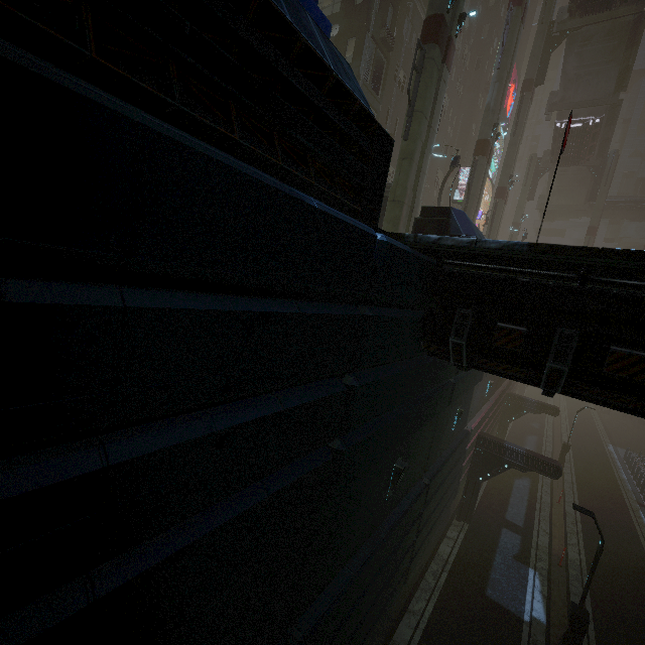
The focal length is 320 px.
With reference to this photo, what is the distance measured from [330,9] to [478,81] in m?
22.3

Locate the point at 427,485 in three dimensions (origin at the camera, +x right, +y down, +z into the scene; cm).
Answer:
(316, 488, 966)

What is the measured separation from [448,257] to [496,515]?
18.5 m

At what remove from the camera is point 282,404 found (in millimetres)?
3133

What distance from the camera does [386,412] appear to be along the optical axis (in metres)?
5.35

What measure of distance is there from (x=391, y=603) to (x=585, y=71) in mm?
42485

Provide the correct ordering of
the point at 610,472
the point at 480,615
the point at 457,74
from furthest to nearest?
the point at 457,74
the point at 610,472
the point at 480,615

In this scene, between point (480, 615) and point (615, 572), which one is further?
point (615, 572)

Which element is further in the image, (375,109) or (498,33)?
(498,33)

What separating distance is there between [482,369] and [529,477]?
23770mm

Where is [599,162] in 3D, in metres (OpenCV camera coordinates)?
(30.13, -17.40, 35.12)

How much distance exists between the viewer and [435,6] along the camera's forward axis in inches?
500

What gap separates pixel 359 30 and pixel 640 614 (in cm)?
3041

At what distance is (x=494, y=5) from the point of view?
106 ft

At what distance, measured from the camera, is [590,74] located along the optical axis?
29062mm

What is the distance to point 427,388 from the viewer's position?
7027 mm

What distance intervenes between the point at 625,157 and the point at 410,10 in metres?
47.2

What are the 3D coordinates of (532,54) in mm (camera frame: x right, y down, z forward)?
(17959, -22868, 27562)

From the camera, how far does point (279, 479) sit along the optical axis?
11.2 feet

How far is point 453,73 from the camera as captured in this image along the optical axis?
30766mm

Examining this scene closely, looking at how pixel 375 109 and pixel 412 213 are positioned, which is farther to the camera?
pixel 375 109

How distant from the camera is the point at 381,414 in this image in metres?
5.19

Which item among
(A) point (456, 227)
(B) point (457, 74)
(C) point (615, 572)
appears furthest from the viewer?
(B) point (457, 74)
